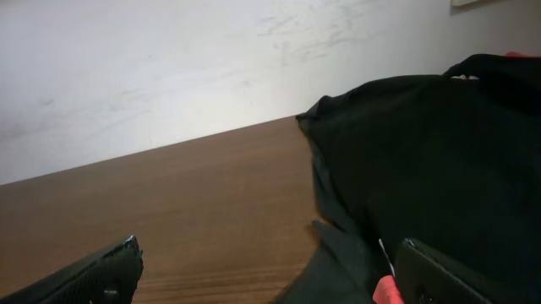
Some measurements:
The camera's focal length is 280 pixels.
In the gripper's forward direction, the gap from the tips to the garment located at (425, 140) measures 0.289 m.
The left/right gap between the gripper fingers and the garment located at (425, 140) measures 0.222 m to the right.
